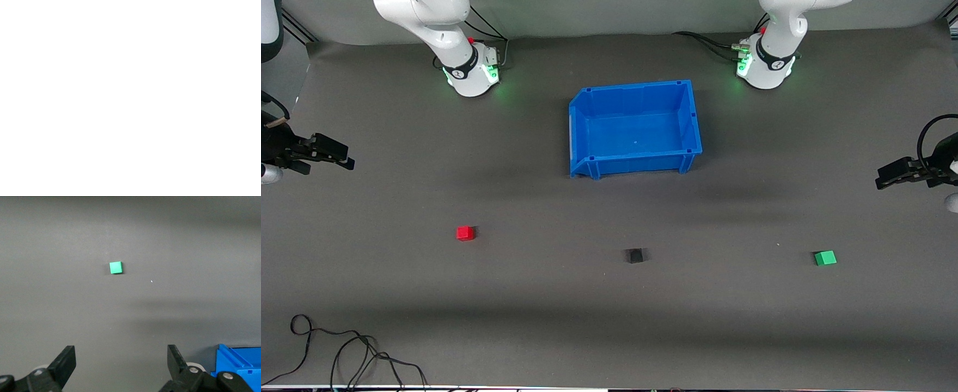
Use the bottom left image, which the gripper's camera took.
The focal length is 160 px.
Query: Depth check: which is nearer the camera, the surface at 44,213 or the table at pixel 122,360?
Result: The surface at 44,213
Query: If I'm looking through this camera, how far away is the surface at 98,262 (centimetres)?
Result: 54.0 centimetres
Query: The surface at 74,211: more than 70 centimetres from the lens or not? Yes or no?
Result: No
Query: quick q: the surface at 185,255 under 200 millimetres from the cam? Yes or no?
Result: No
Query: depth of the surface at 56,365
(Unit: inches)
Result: 4.6 inches
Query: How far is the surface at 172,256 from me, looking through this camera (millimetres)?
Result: 532 millimetres
